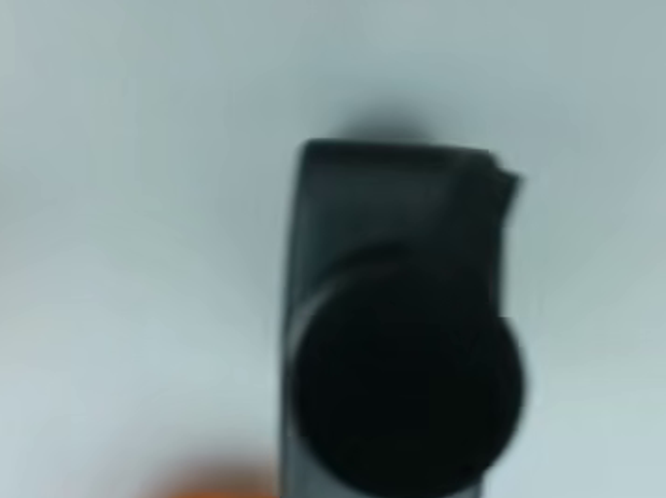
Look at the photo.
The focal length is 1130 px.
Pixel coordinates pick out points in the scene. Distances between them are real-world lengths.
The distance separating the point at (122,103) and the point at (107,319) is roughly 56 mm.
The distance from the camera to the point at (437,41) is 283 mm.
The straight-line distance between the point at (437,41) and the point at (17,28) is 105 mm.
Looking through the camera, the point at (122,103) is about 288 mm away.
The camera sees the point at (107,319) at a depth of 293 mm.
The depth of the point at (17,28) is 287 mm.
